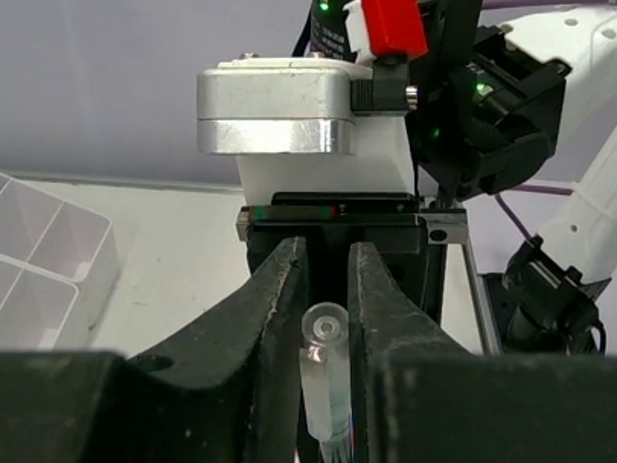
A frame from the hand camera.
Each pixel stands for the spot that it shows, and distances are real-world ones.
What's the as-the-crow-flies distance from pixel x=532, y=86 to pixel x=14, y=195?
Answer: Roughly 53.0 cm in a straight line.
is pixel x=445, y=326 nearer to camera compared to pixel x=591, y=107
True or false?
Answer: False.
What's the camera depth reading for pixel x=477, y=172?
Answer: 28.7 cm from the camera.
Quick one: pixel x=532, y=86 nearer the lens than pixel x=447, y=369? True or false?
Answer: False.
